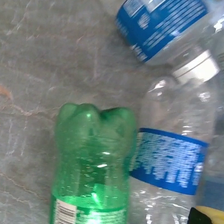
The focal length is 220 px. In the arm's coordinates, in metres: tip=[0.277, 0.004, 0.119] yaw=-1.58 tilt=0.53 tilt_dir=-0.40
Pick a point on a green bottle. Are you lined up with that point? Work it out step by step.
Green bottle: pixel (90, 187)
Spot straight below the gripper: (69, 191)
Gap right in the image ≈ 0.014 m
Gap up in the image ≈ 0.002 m
Image right, in the arm's axes = (cos(yaw), sin(yaw)) = (cos(-1.58), sin(-1.58)) = (-0.009, -1.000)
Image up, in the arm's axes = (-sin(yaw), cos(yaw)) = (1.000, -0.009)
Move = gap right × image right + gap up × image up = 0.014 × (-0.009, -1.000) + 0.002 × (1.000, -0.009) = (0.002, -0.014) m
Target = tip + move = (0.277, 0.004) + (0.002, -0.014) = (0.279, -0.010) m
Distance to move = √(0.002² + (-0.014)²) = 0.014 m
Lined up (within 0.02 m)? 0.014 < 0.02, so yes
